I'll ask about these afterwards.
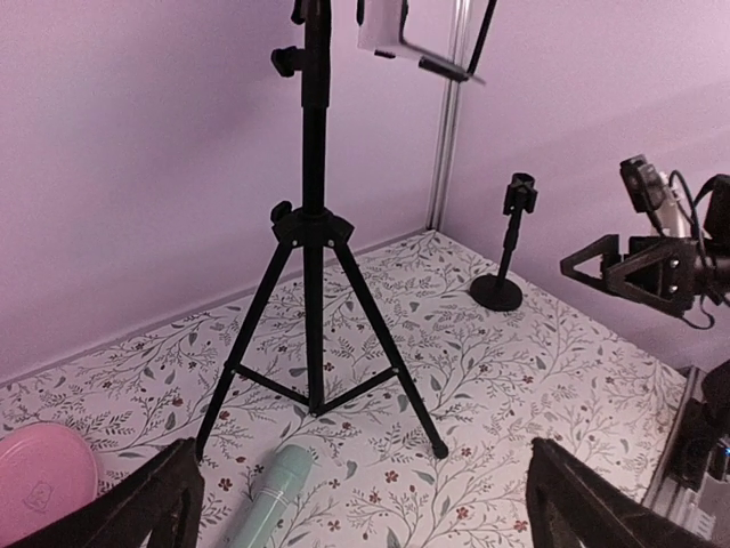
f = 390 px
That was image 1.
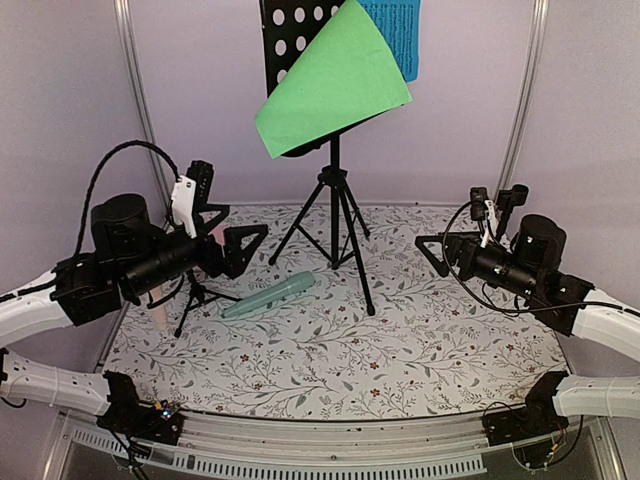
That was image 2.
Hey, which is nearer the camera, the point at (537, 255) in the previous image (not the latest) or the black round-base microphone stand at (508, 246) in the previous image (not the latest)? The black round-base microphone stand at (508, 246) in the previous image (not the latest).
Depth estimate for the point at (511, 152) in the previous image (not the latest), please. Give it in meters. 0.798 m.
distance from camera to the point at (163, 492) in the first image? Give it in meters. 0.073 m.
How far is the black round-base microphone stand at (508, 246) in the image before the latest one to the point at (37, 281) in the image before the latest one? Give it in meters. 0.809 m.
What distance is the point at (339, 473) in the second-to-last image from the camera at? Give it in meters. 0.421 m.
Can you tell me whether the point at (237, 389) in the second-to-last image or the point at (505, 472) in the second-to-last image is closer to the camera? The point at (505, 472) in the second-to-last image.
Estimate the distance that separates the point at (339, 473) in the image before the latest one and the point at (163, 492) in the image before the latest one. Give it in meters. 0.398 m.
